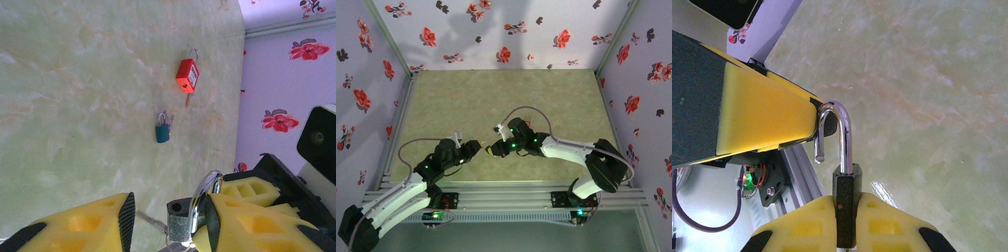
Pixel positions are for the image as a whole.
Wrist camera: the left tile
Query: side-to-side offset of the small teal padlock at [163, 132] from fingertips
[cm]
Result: Left by 1.2 cm.
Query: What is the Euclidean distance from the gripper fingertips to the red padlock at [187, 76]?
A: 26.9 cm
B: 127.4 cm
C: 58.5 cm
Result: A
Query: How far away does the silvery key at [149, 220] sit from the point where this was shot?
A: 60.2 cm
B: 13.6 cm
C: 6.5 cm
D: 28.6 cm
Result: D
